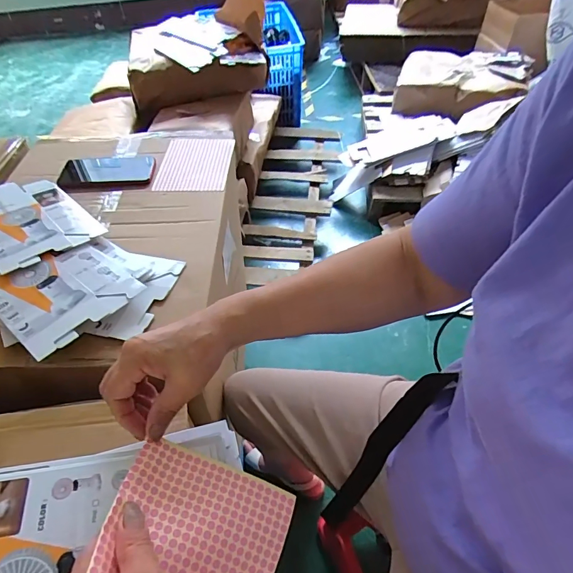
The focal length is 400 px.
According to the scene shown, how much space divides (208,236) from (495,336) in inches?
17.83

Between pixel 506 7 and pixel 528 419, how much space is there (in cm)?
276.2

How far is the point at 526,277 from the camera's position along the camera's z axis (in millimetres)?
222

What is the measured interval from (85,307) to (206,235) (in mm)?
216

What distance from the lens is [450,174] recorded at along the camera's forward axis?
1687 millimetres

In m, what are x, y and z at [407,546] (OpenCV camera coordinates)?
(0.103, 0.222, 0.328)

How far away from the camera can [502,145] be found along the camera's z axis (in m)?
0.266

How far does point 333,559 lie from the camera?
86.3cm

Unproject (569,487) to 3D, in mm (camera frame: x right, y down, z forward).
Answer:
(123, 88, 176)

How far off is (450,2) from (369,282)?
8.702 feet

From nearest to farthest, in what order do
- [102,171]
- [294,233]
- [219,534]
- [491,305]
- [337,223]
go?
[491,305] → [219,534] → [102,171] → [294,233] → [337,223]

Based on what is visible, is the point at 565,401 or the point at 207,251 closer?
the point at 565,401

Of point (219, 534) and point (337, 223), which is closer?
point (219, 534)

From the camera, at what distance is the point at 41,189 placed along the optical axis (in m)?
0.682

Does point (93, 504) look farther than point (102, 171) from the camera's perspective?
No

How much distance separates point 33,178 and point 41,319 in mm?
444

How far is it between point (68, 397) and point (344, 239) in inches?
53.39

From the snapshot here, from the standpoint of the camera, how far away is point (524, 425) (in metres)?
0.201

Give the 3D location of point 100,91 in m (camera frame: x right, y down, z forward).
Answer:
(-0.868, -0.896, 1.870)

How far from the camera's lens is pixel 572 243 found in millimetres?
203

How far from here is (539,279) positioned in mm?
216

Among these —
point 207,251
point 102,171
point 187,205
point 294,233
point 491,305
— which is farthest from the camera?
point 294,233

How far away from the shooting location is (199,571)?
254 mm
